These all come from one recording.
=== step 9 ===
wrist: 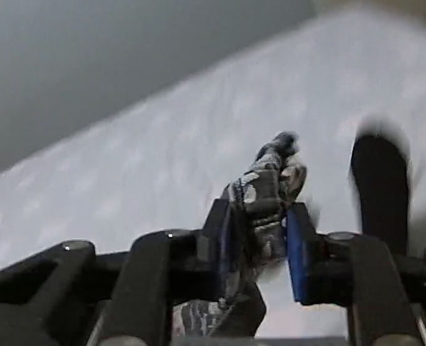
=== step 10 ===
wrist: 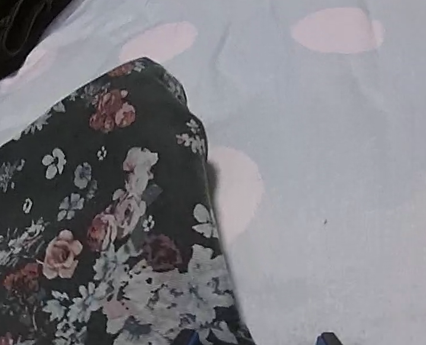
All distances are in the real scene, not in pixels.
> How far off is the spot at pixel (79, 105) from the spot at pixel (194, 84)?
Around 0.09 meters, point to point.
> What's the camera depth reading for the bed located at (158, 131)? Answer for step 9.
1.22 meters from the camera.
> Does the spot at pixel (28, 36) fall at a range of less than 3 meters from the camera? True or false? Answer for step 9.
true
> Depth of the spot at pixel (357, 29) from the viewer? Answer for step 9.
Estimated at 1.24 meters.
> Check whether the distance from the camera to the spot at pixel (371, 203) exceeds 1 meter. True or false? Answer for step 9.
false
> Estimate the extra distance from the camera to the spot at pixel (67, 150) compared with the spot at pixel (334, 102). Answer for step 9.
0.40 meters more distance.
